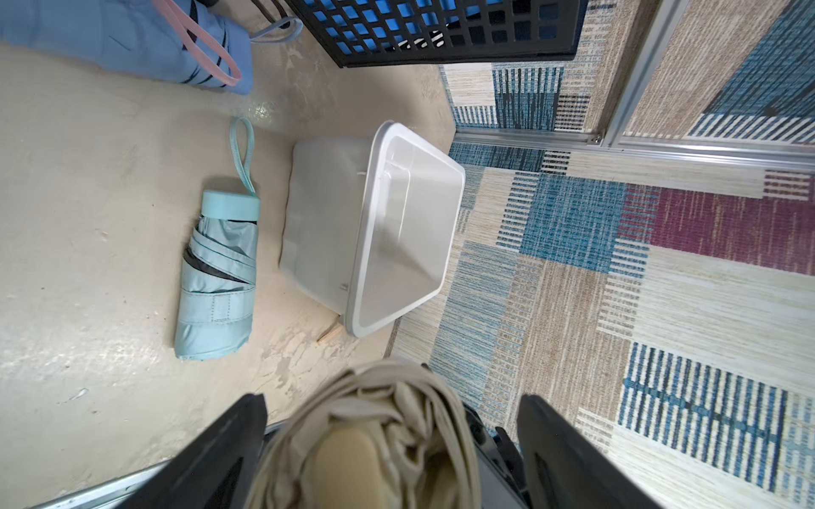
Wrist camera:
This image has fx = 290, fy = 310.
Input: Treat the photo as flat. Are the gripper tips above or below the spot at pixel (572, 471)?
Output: In the photo, the gripper tips are above the spot at pixel (572, 471).
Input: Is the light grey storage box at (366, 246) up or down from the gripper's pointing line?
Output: It's down.
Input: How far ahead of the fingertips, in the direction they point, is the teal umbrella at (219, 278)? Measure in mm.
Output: Close to 170 mm.
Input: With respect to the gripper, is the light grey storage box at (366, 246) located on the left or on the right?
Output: Left, judging by the image.
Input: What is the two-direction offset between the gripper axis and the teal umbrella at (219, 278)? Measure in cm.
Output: It's 16.7 cm left and 6.0 cm down in the gripper's frame.
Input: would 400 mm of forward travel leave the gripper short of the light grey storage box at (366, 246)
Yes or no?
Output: no
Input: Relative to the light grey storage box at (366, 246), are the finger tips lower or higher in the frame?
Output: In the frame, the finger tips appear lower than the light grey storage box at (366, 246).
